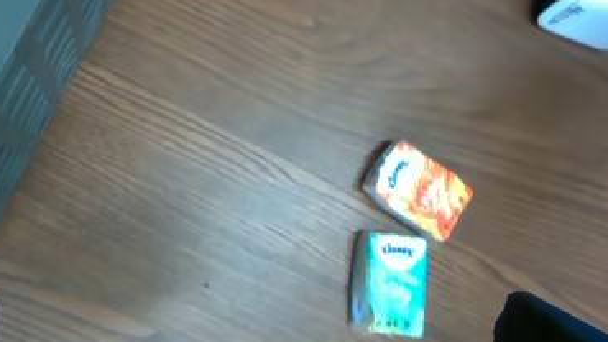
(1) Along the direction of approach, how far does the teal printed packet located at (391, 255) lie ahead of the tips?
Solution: 26 centimetres.
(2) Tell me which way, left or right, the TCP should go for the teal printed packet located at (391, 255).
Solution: Right.
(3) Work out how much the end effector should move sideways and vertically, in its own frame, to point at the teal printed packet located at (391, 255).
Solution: Right by 12 centimetres, then down by 20 centimetres.
